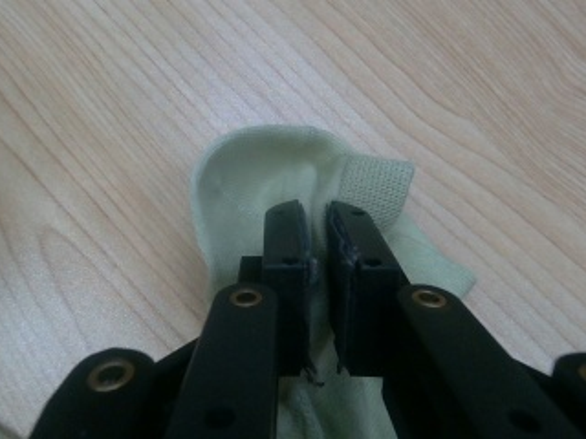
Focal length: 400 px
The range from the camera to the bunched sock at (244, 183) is 10.6 centimeters.
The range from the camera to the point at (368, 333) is 7.7 centimeters.
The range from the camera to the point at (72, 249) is 10.7 centimeters.
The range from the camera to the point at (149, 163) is 11.9 centimeters.
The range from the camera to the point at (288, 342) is 7.5 centimeters.
